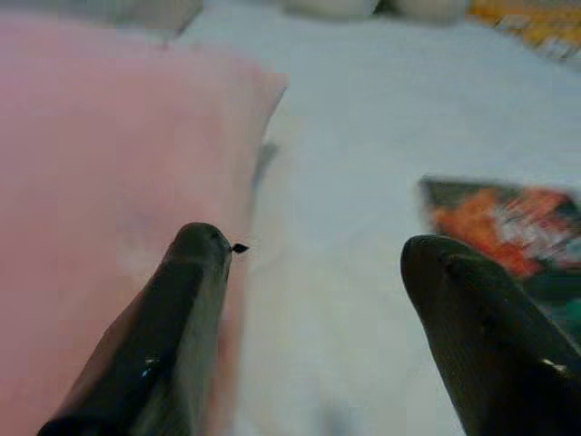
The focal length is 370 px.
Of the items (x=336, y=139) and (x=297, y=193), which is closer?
(x=297, y=193)

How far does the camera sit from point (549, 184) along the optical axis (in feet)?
1.238

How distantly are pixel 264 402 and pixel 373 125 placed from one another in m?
0.359

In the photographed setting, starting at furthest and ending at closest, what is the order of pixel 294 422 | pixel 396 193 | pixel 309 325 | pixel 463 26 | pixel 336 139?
pixel 463 26 → pixel 336 139 → pixel 396 193 → pixel 309 325 → pixel 294 422

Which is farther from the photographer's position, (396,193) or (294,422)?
(396,193)

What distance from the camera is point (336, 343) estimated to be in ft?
0.721

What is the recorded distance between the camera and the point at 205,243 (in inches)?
3.49

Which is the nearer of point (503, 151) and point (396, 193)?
point (396, 193)

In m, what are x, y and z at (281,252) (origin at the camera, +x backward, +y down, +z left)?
(-0.274, 0.027, 0.006)

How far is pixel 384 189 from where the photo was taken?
0.348 meters

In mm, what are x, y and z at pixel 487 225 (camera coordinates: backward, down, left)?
(-306, 8, -164)

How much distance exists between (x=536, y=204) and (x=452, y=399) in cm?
32.5

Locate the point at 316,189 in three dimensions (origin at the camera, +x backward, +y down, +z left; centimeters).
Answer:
(-34.0, -2.4, -2.4)

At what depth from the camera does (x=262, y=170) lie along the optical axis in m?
0.357

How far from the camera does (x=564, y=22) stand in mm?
983

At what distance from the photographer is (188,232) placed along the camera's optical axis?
3.75 inches

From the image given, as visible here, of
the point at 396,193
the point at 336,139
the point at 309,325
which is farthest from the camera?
the point at 336,139

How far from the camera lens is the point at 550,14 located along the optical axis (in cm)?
105.3

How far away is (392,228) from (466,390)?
0.788 feet

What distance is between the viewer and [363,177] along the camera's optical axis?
0.361 metres

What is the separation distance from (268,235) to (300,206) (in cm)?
4.7

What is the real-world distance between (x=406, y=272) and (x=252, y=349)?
0.452ft

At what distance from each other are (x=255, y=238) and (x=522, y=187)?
0.877ft
